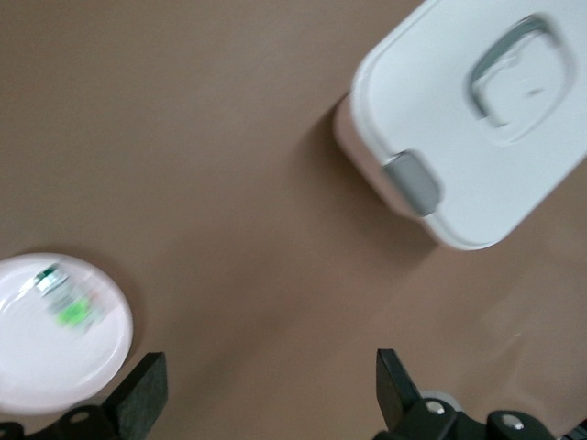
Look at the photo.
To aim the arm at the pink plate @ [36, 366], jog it 302 millimetres left and 131 millimetres down.
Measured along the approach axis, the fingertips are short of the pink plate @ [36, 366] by 247 millimetres.
